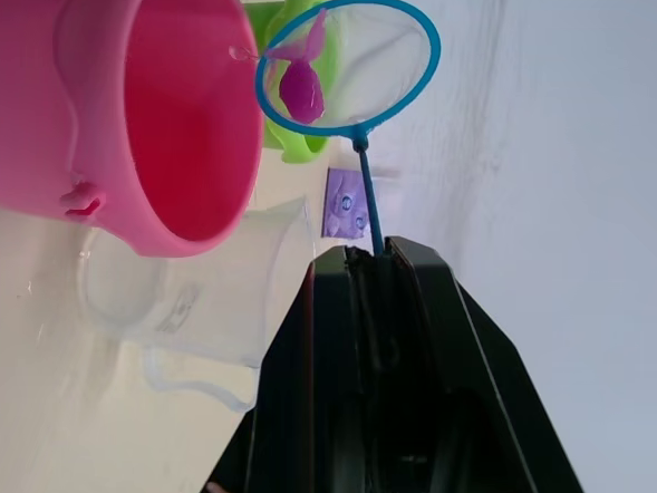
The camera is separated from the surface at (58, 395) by 9 inches.
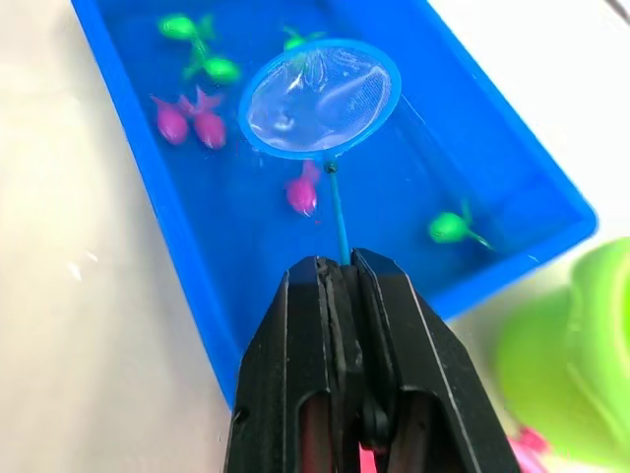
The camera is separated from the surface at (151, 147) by 7 inches.
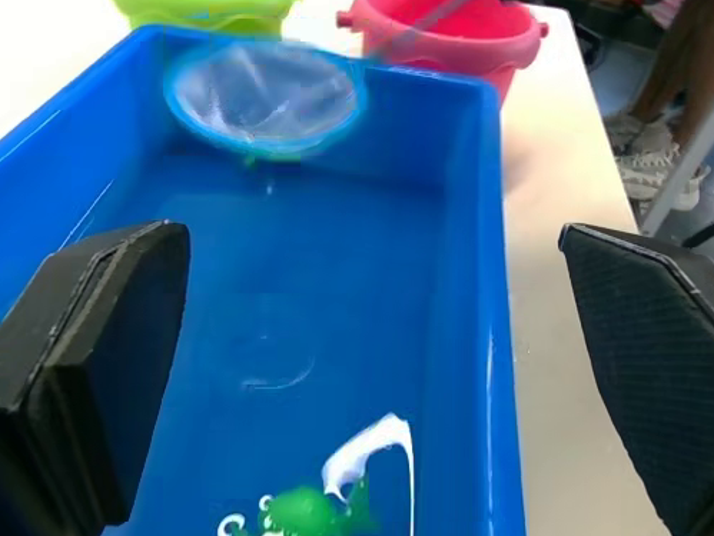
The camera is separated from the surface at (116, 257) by 3 inches.
